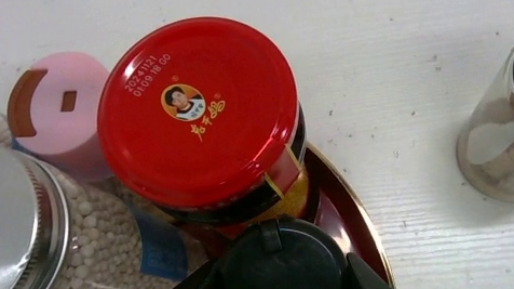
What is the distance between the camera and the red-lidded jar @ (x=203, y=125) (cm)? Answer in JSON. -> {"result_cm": 13.2}
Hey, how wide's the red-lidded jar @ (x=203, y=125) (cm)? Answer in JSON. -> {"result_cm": 6.3}
